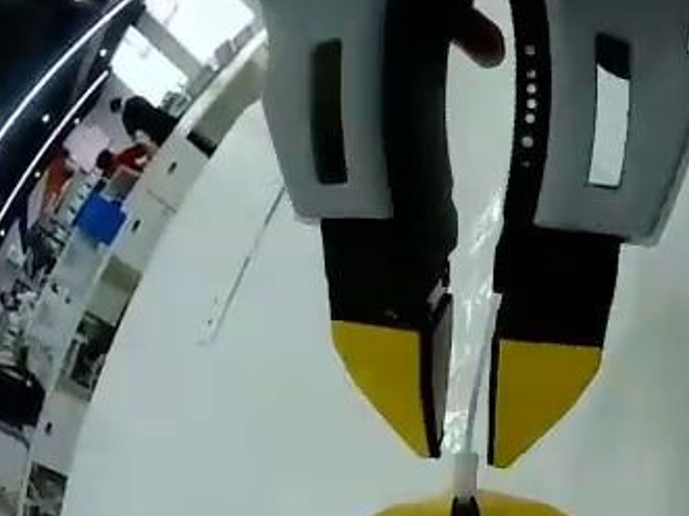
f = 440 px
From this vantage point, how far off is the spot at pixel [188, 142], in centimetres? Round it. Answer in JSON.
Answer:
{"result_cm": 242}
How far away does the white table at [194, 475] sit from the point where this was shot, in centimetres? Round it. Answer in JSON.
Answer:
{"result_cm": 41}
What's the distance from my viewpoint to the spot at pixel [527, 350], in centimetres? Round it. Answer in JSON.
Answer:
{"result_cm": 8}
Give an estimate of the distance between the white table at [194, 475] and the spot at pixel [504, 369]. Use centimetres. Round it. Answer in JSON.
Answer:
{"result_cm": 44}
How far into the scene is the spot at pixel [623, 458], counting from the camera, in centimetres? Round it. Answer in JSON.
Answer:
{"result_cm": 16}
